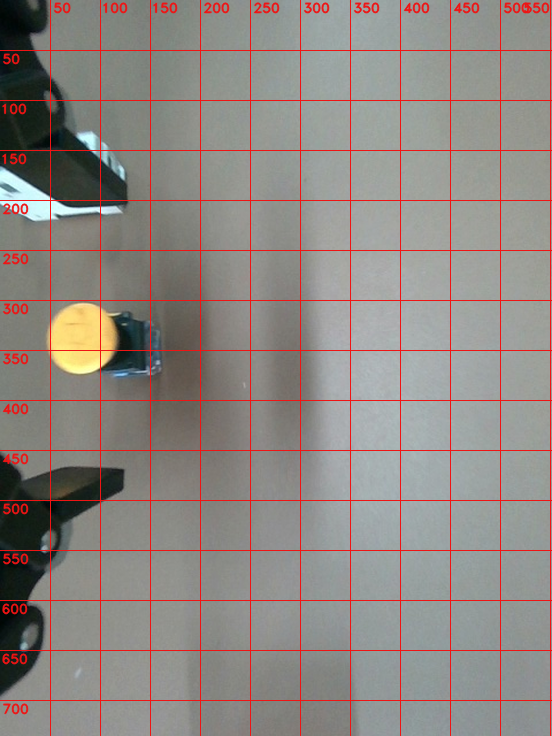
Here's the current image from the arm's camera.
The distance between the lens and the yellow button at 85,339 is 9 inches.
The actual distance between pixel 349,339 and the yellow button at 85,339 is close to 6 inches.
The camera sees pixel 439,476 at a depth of 11 inches.
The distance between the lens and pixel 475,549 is 11 inches.
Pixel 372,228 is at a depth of 11 inches.
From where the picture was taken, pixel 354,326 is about 11 inches away.
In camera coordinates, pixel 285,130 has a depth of 12 inches.
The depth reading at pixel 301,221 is 12 inches.
